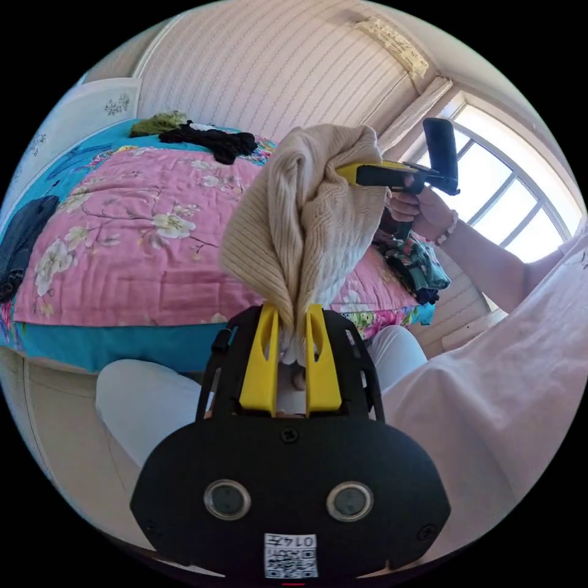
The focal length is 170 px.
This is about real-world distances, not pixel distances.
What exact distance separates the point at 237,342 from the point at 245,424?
0.141 ft

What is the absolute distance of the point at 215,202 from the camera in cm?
37.3

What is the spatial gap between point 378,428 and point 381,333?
53.3cm

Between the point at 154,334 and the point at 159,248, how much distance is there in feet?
0.49

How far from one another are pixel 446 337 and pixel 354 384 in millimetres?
1711

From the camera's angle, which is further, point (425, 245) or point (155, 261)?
point (425, 245)

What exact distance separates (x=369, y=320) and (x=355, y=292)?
0.330 ft

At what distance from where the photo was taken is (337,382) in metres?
0.07

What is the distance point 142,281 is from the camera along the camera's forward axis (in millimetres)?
199

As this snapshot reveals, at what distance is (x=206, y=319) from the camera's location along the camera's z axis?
243 mm

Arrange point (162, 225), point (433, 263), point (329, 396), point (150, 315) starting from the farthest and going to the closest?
point (433, 263) > point (162, 225) > point (150, 315) > point (329, 396)

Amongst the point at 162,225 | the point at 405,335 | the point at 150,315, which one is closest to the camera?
the point at 150,315

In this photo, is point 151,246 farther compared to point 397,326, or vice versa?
point 397,326

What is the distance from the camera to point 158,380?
0.17 metres

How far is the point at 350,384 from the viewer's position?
67mm

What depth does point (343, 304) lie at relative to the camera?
0.42 m

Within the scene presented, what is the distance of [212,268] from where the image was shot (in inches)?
10.88

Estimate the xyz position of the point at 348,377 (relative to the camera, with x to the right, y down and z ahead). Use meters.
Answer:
(0.023, 0.034, 0.070)

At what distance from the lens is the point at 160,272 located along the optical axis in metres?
0.22

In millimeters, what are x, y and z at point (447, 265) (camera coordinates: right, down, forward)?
(1346, -306, 1168)

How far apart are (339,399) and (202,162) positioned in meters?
0.78

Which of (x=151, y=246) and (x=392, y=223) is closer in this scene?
(x=151, y=246)

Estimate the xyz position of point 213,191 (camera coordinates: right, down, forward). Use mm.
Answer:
(-239, -310, 402)
